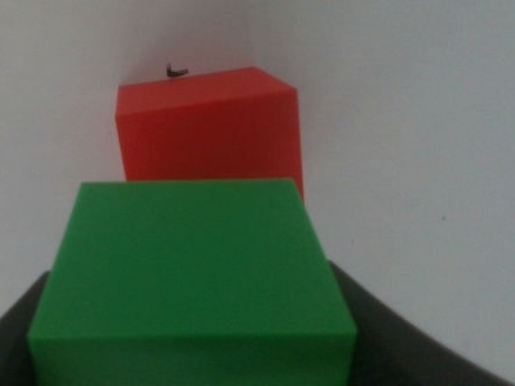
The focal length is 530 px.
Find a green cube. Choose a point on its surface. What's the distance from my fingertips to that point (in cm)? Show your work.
Where the fingertips would meet: pixel (197, 304), depth ≈ 11.9 cm
Green cube: pixel (192, 298), depth ≈ 9.2 cm
Forward = object depth − fingertip depth = 9.2 − 11.9 = -2.7 cm
Right of the fingertips ≈ -0.2 cm
Down from the fingertips ≈ -0.8 cm
Total distance = √(forward² + right² + down²) = √((-2.7)² + (-0.2)² + (-0.8)²) = 2.8 cm
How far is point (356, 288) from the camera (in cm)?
10.2
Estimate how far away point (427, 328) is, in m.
0.22
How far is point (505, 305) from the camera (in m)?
0.22
